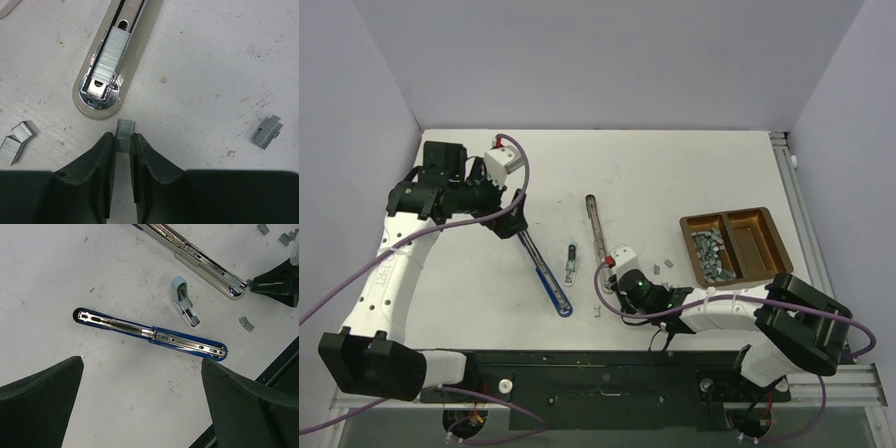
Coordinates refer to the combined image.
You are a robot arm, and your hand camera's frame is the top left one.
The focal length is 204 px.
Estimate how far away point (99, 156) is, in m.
0.10
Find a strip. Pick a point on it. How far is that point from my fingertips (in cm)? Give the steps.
Where the fingertips would meet: at (122, 136), depth: about 14.9 cm
Strip: at (125, 126), depth: about 15.2 cm
Forward = object depth - fingertip depth = 15.2 - 14.9 = 0.3 cm
Right of the fingertips: about 0.3 cm
Down from the fingertips: about -0.7 cm
Total distance = sqrt(forward^2 + right^2 + down^2) = sqrt(0.3^2 + 0.3^2 + (-0.7)^2) = 0.8 cm
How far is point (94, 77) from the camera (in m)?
0.12
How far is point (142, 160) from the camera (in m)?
0.09
